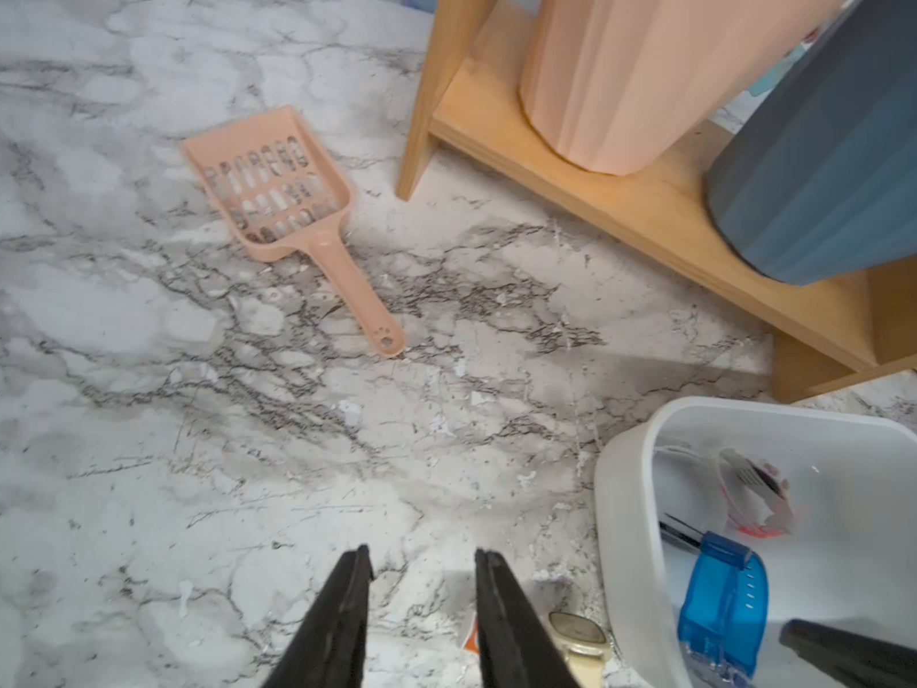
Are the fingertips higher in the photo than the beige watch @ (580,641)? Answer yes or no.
Yes.

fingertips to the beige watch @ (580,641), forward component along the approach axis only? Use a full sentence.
Counting only the direction the gripper points, the beige watch @ (580,641) is ahead of the jaw tips by 0.053 meters.

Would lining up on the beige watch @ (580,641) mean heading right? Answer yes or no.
yes

